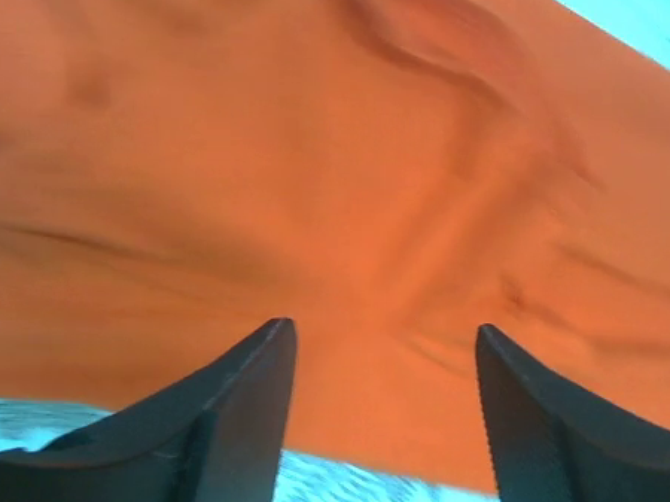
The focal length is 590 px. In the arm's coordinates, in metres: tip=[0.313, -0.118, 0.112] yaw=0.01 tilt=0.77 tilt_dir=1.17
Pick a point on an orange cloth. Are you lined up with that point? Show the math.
Orange cloth: pixel (237, 115)
Where the gripper would land if lowered vertically: (304, 274)
Error right in the picture ~ -0.022 m
Error up in the picture ~ 0.060 m
Picture right, in the arm's axes = (cos(yaw), sin(yaw)) = (cos(0.01), sin(0.01)) = (1.000, 0.010)
Picture up, in the arm's axes = (-sin(yaw), cos(yaw)) = (-0.010, 1.000)
Move = error right * picture right + error up * picture up = -0.022 * (1.000, 0.010) + 0.060 * (-0.010, 1.000) = (-0.023, 0.060) m
New position = tip + move = (0.313, -0.118) + (-0.023, 0.060) = (0.290, -0.058) m
Length of the move = sqrt((-0.023)**2 + 0.060**2) = 0.064 m
Lined up (within 0.02 m)? 0.064 >= 0.02, so no
